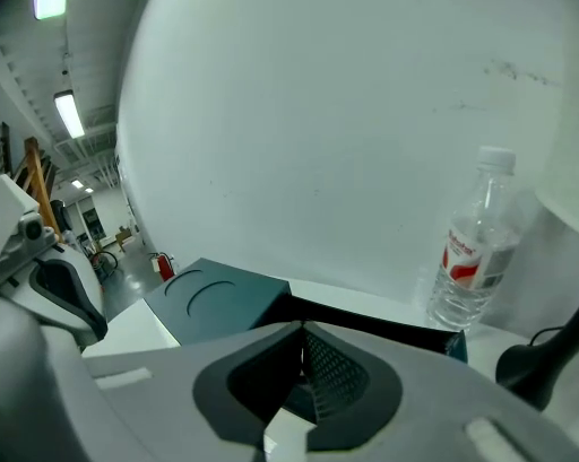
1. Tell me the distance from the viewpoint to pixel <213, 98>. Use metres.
It's 0.307 metres away.
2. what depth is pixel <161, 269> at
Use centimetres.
It's about 160.2 centimetres away.
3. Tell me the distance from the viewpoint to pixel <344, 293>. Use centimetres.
About 28.1 centimetres from the camera.
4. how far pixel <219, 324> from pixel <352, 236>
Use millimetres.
They're about 217 millimetres apart.
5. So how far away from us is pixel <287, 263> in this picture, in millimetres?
362 millimetres, roughly.
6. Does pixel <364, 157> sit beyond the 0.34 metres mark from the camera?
nope
